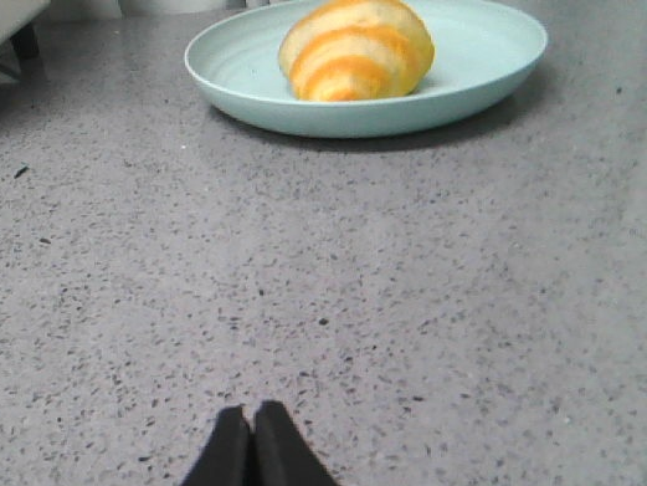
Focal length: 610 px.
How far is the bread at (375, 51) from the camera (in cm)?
33.3
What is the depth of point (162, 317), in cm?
21.5
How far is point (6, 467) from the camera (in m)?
0.17
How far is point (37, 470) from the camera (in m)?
0.17
